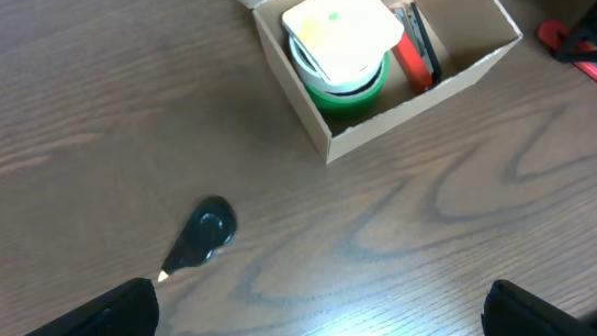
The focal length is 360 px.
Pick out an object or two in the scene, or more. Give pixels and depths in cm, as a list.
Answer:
- black glue bottle (207, 231): 35.7 cm

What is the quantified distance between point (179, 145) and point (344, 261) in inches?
8.43

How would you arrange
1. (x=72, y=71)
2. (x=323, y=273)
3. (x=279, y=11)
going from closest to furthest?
(x=279, y=11)
(x=323, y=273)
(x=72, y=71)

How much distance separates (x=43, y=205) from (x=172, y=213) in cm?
14.0

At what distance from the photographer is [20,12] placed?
0.438 metres

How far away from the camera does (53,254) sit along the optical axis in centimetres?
37.7

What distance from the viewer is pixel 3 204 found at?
1.282 ft

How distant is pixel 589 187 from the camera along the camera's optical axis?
1.169ft

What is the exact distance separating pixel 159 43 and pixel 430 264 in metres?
0.385

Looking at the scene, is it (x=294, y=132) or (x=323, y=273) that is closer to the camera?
(x=323, y=273)

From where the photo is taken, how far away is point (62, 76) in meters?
0.418

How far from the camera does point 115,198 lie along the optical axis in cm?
38.5

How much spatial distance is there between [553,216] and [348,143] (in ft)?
0.761

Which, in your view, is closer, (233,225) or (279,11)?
(279,11)

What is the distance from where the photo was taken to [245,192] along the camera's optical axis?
37.7 centimetres

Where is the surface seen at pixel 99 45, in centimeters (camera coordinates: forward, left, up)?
(42.4, 22.9, 14.1)

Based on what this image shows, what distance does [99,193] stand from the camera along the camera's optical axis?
38.7 cm

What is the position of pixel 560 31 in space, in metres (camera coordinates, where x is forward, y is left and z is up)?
(0.390, -0.299, 0.156)
